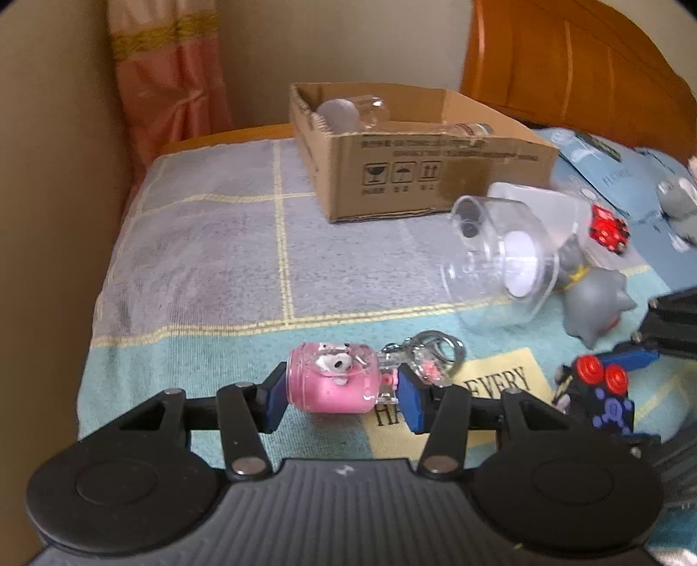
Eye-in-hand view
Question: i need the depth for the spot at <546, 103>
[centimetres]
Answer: 78.1 centimetres from the camera.

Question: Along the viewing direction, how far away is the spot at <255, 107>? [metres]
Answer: It's 0.859 metres away.

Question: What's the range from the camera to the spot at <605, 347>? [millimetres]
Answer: It's 190 millimetres away.

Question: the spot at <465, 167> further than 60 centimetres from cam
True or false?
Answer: False

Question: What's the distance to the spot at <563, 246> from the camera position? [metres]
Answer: 0.189 metres or so.

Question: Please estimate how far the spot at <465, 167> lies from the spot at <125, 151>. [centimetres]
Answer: It comes to 70.3 centimetres.

